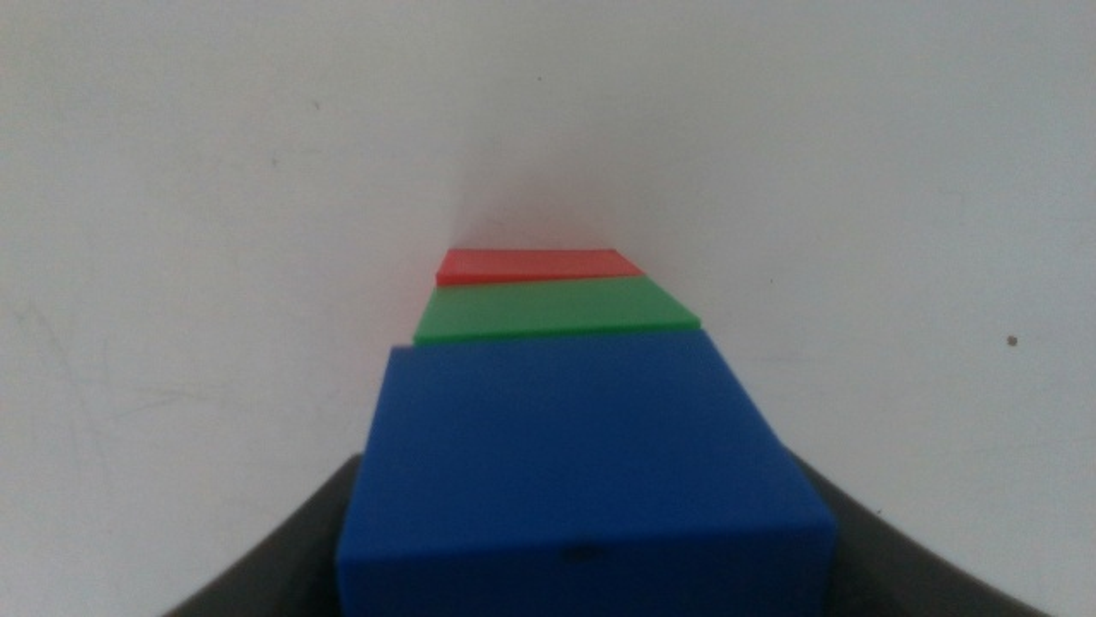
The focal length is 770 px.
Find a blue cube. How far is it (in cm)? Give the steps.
Position in the image: (584, 487)
Edges: (360, 473), (800, 473)
Span in pixels = 800 - 360 = 440 px
Real span ~ 5.8 cm
Depth = focal length * real span / span in pixels = 770 * 5.8 / 440 = 10.2 cm
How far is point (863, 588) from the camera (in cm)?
7.8
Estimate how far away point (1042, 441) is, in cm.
25.3
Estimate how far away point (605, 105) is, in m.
0.223
